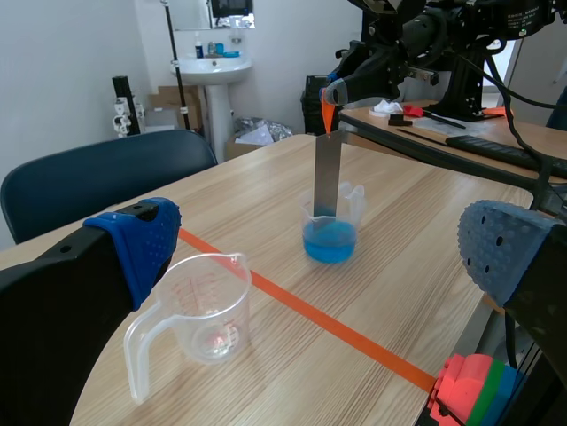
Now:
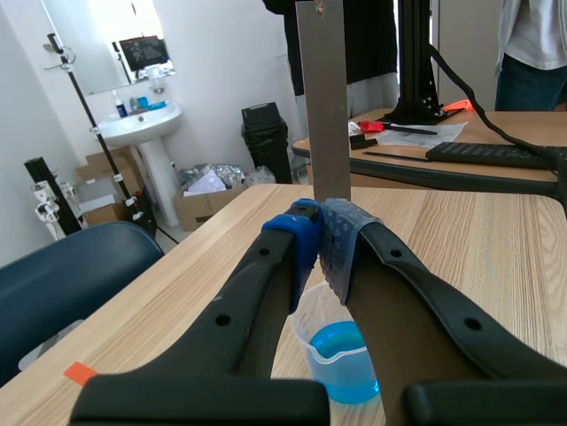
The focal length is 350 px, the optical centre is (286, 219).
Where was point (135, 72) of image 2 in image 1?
[216, 18]
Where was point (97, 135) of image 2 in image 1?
[176, 68]
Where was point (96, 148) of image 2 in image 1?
[168, 81]
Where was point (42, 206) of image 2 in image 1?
[119, 118]
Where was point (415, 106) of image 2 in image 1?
[458, 103]
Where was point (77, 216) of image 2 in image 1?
[142, 136]
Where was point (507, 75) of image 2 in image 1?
[564, 96]
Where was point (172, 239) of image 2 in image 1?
hidden
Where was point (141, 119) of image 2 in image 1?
[214, 63]
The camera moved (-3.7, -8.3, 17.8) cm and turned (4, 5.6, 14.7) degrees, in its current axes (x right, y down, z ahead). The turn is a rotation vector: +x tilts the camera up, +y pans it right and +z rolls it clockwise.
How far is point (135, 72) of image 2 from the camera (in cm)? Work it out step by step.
In image 1: (216, 18)
Lens distortion: small
Without the rotation = (216, 18) rotated by (-4, -5.6, -14.7) degrees = (137, 72)
Shift in x = 137 − 135 = 2 px, too small to triangulate
Estimated depth ≈ 251.7 cm
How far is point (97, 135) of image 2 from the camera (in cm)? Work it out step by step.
In image 1: (176, 68)
Lens distortion: small
Without the rotation = (176, 68) rotated by (-4, -5.6, -14.7) degrees = (108, 128)
Shift in x = 108 − 97 = 11 px
Pixels from centre = 108 − 286 = -178 px
Depth = (focal length × move right − pixels from centre × move ahead) / shift = (350 × (-3.7) − (-178) × 17.8) / 11 = (-1295 − (-3168.4)) / 11 = 1873.4 / 11 = 170.3 cm
